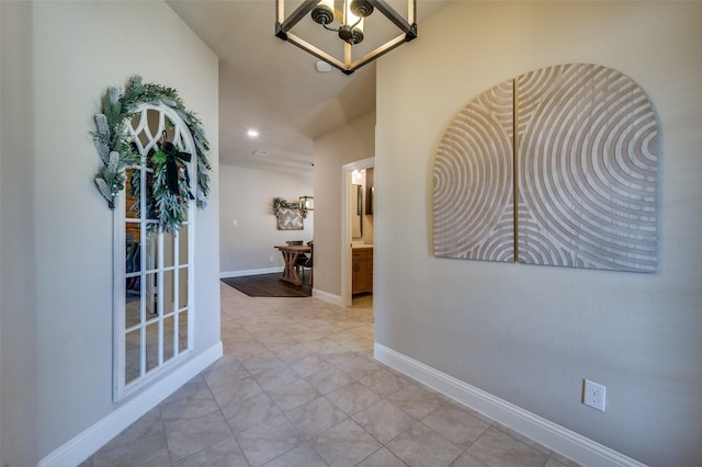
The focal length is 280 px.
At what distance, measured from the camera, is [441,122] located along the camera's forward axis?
2000mm

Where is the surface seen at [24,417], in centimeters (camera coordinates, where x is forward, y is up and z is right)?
(114, -74, -132)

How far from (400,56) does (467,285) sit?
6.10ft

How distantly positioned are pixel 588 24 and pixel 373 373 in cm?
250

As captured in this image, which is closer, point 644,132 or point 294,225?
point 644,132

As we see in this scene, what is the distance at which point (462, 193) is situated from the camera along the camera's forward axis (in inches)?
73.4

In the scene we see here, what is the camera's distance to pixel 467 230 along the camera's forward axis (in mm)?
1843

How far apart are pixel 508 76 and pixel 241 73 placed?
7.87 feet

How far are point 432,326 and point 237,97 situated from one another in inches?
126

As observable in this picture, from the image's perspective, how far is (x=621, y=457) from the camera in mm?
1290

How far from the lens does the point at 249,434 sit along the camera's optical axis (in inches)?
62.1

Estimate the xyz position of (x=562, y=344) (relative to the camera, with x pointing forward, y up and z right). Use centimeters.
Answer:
(146, -58, 109)

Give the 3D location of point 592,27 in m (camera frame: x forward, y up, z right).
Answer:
(1.36, 0.99, 1.17)

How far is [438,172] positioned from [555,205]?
2.46 ft

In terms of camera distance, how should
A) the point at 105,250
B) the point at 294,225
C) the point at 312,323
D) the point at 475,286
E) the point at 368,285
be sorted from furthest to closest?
the point at 294,225, the point at 368,285, the point at 312,323, the point at 475,286, the point at 105,250

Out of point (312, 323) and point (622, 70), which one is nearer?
point (622, 70)

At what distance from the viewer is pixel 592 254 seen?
4.44 ft

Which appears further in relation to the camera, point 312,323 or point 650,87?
point 312,323

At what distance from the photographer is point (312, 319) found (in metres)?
3.55

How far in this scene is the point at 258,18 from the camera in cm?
207

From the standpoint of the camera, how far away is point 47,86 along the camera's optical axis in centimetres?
125

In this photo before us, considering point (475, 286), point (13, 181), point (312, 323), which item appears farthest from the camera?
point (312, 323)

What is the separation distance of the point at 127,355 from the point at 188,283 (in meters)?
0.59
